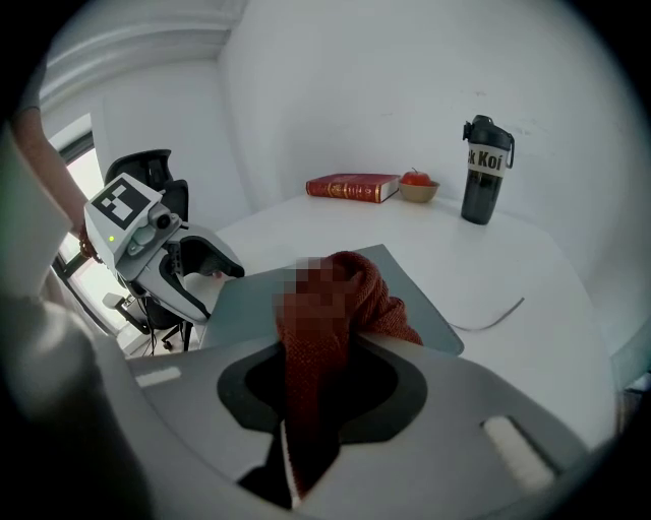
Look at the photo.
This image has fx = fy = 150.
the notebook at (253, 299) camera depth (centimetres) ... 16
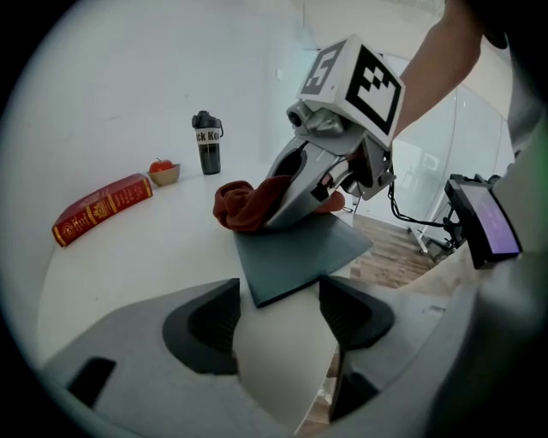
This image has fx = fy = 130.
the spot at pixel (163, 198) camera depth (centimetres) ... 25
